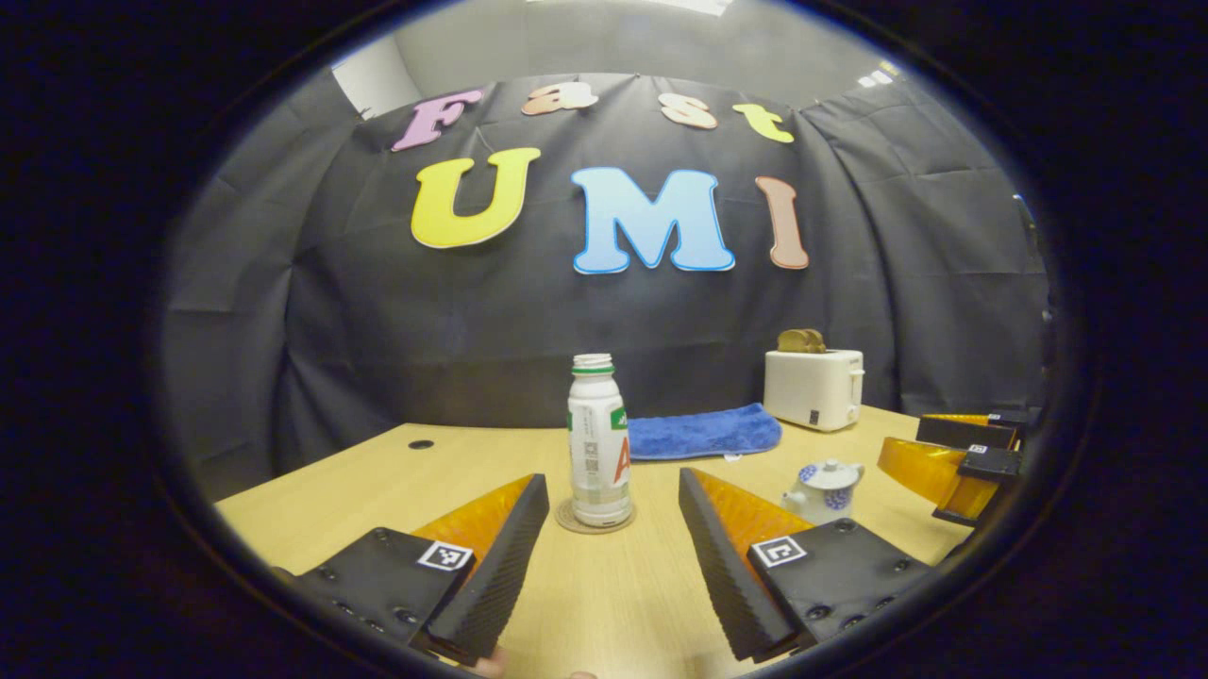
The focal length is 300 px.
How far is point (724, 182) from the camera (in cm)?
65.9
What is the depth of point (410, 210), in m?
0.608
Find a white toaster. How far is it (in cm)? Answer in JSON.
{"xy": [812, 380], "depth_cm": 53.6}
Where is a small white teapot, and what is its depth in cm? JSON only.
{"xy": [815, 498], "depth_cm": 18.9}
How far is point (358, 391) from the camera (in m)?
0.604
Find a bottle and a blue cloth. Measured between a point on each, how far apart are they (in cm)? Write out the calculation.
Bottle: at (597, 422), depth ~ 26.7 cm
Blue cloth: at (740, 430), depth ~ 48.3 cm
Difference in the image plane ~ 26.4 cm
Depth difference = 48.3 - 26.7 = 21.6 cm
Straight-line distance = sqrt(difference in the image plane**2 + depth difference**2) = sqrt(26.4**2 + 21.6**2) = 34.1 cm
